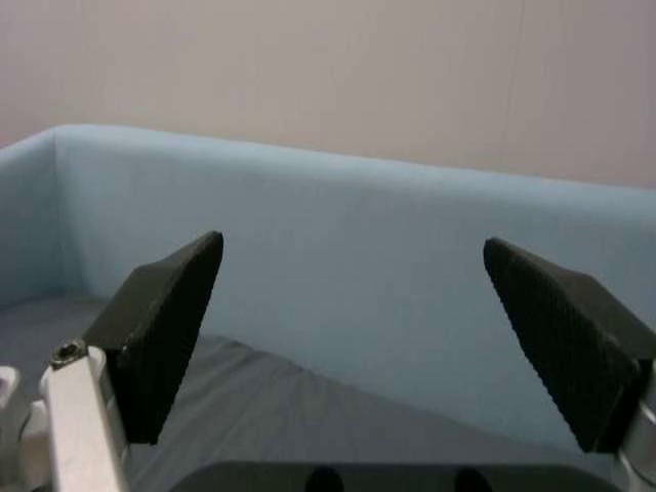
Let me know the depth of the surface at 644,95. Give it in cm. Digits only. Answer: 63.4
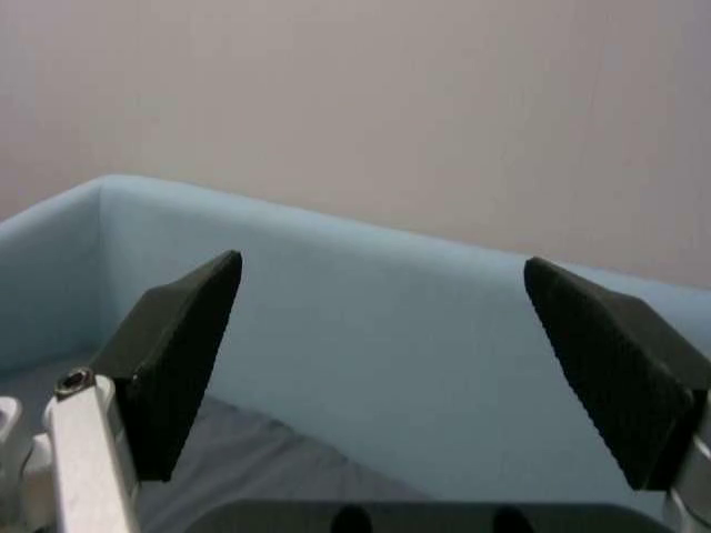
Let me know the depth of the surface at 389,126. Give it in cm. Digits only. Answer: 83.4
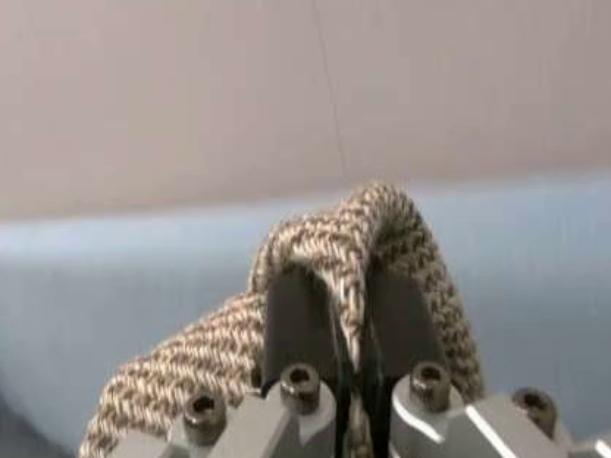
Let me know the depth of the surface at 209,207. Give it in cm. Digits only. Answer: 73.5
